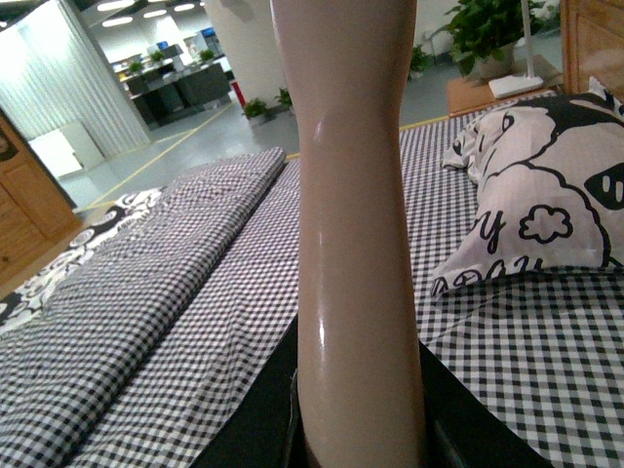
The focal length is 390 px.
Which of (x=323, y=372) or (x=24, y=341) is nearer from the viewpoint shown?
(x=323, y=372)

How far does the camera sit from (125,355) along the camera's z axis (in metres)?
0.86

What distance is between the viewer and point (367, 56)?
0.305 feet

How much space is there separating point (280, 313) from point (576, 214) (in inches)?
23.34

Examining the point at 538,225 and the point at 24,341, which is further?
the point at 24,341

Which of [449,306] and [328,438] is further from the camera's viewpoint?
[449,306]

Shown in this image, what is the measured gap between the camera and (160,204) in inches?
68.15

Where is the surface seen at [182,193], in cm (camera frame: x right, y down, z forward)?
(-58.7, -20.5, 176.0)

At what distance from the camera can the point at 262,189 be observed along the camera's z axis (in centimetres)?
157.0

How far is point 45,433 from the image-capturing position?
0.72 meters

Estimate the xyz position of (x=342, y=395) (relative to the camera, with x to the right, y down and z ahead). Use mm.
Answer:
(5, 28, 68)

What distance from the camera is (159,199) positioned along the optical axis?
5.909 ft

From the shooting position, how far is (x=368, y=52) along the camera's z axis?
0.305 ft

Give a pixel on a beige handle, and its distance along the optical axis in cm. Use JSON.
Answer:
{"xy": [356, 245], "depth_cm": 7.8}

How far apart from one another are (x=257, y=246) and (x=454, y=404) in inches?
45.02

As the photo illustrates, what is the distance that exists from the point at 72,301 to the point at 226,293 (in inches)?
20.33

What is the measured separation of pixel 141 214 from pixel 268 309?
109.3cm

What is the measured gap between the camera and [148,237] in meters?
1.42
